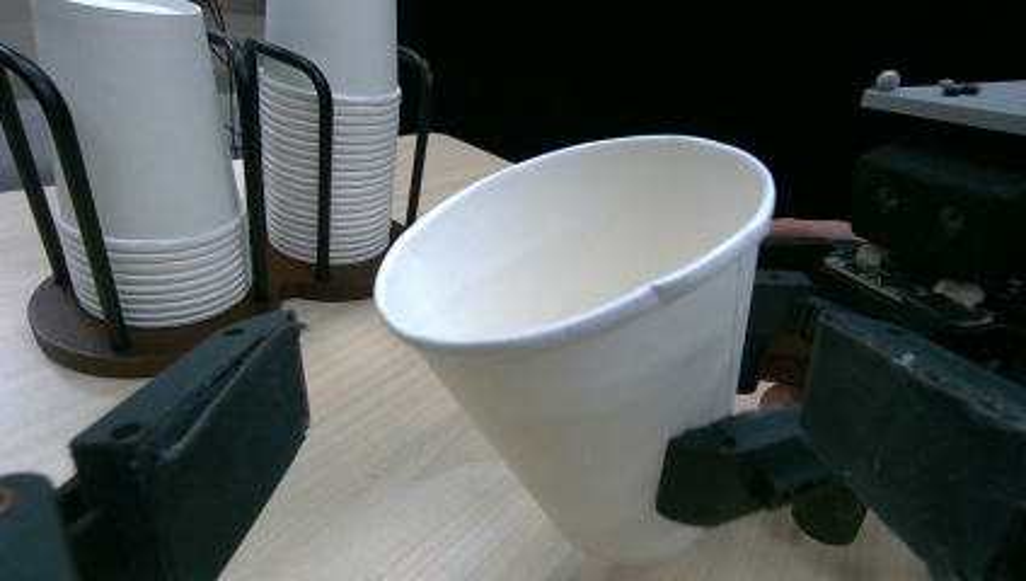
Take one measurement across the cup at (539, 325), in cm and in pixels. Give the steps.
Real size ≈ 7.7 cm
Endpoints: (377, 292), (737, 366)
Apparent size = sqrt((737 - 377)^2 + (366 - 292)^2) = 368 px
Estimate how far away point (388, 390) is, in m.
0.255
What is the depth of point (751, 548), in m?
0.221
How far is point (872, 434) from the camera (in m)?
0.072
